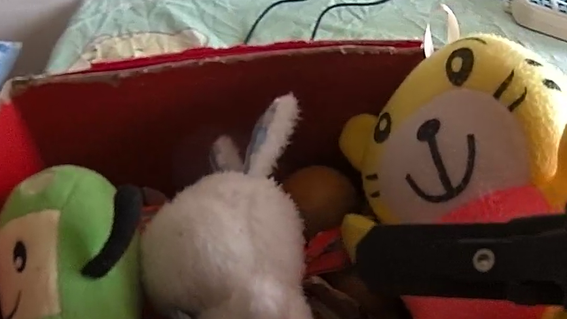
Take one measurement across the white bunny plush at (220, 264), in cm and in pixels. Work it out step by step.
True span ≈ 6.8 cm
Edges: (142, 271), (303, 257)
Span in the image = √((303 - 142)² + (271 - 257)²) = 162 px
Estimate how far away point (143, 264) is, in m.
0.201
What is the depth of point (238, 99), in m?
0.264
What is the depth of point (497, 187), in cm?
18.9
